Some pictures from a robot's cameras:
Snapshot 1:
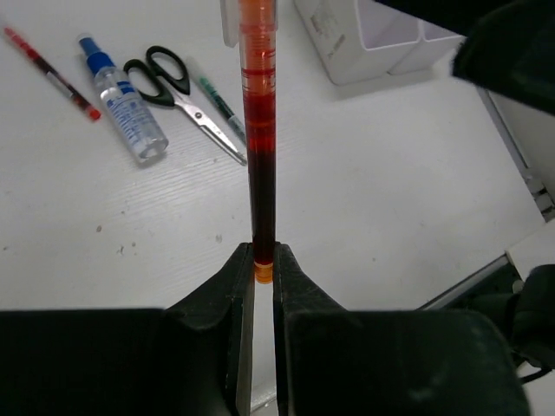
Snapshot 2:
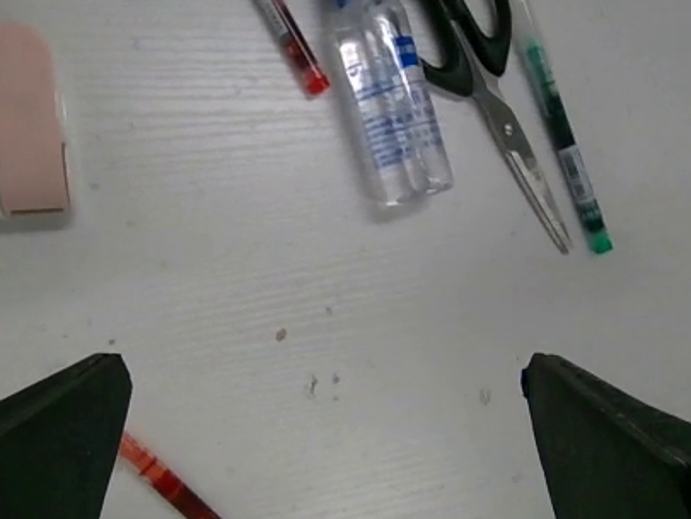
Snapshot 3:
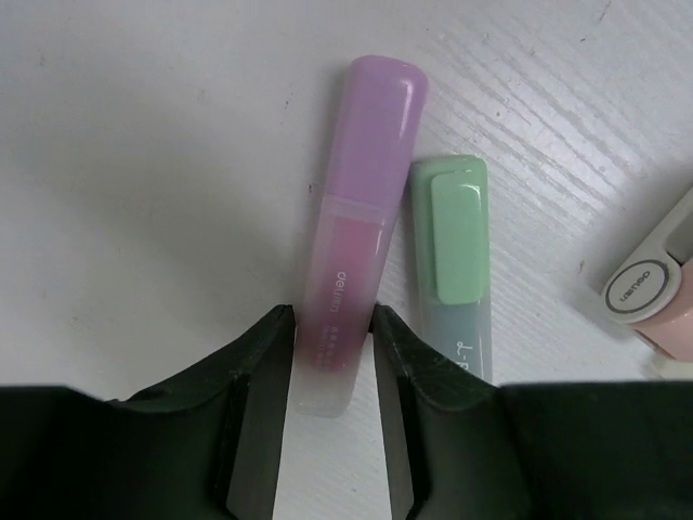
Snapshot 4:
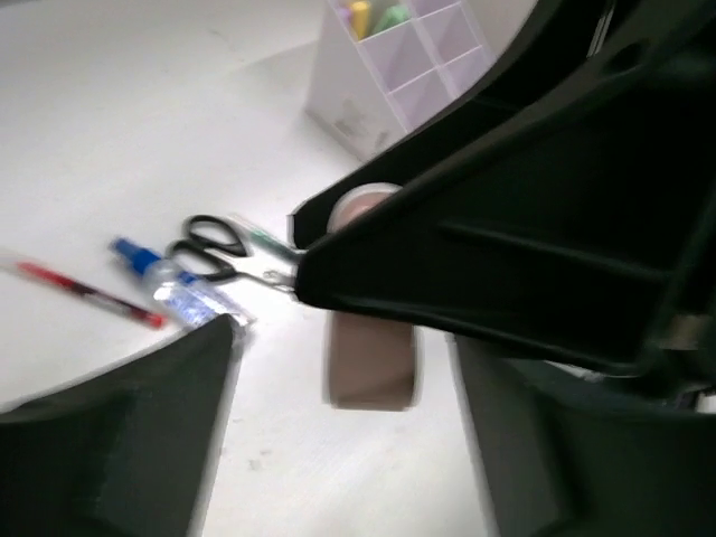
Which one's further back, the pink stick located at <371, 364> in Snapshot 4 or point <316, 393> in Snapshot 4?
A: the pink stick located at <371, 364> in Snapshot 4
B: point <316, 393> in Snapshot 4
B
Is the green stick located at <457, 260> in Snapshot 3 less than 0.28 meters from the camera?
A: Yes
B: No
A
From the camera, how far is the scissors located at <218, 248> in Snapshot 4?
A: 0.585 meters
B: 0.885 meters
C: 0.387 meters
C
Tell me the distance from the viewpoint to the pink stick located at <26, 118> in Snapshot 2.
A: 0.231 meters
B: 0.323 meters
A
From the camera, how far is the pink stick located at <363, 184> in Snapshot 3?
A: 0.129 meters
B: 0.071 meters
A
